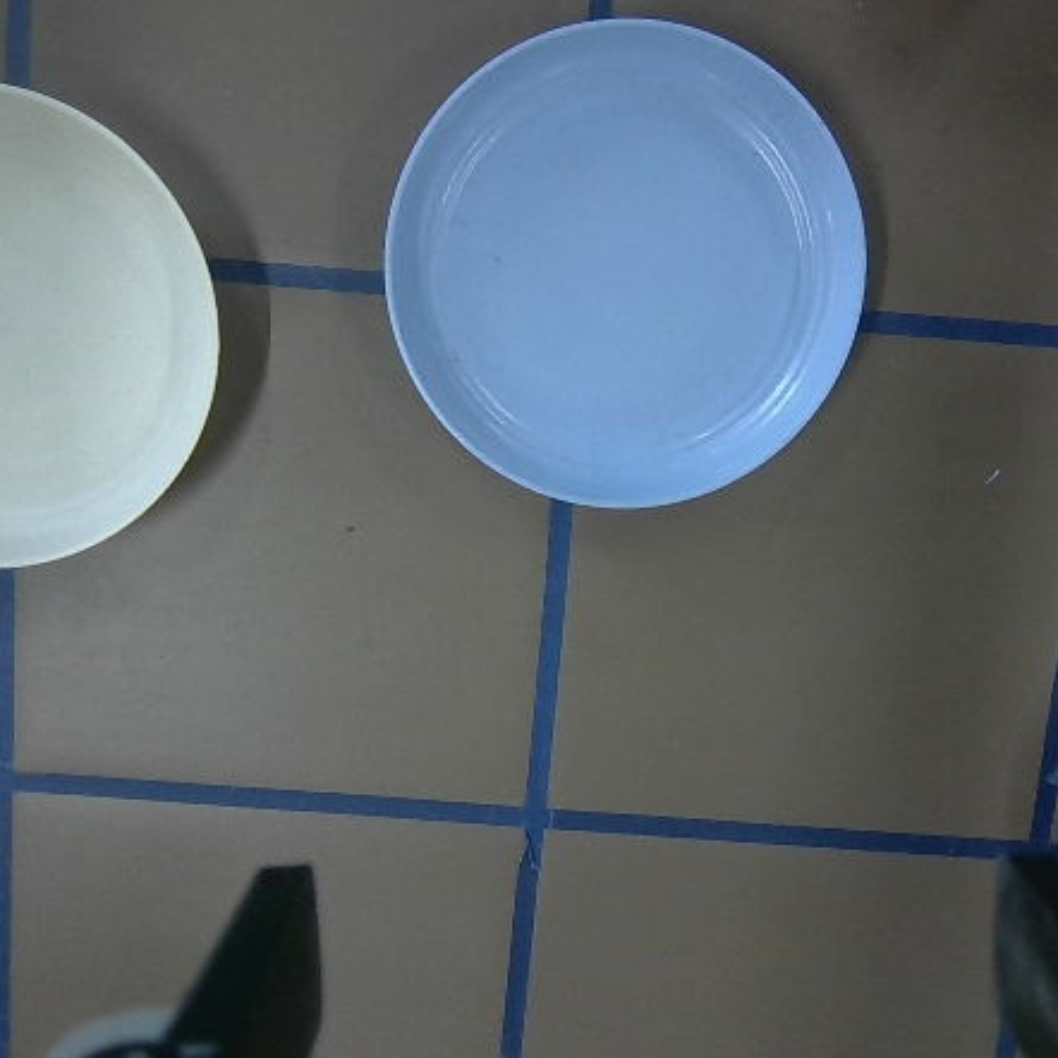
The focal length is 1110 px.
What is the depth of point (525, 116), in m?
0.467
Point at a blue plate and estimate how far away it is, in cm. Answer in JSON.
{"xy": [628, 233], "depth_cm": 48.1}
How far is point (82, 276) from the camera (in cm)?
47.9
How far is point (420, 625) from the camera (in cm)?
50.9
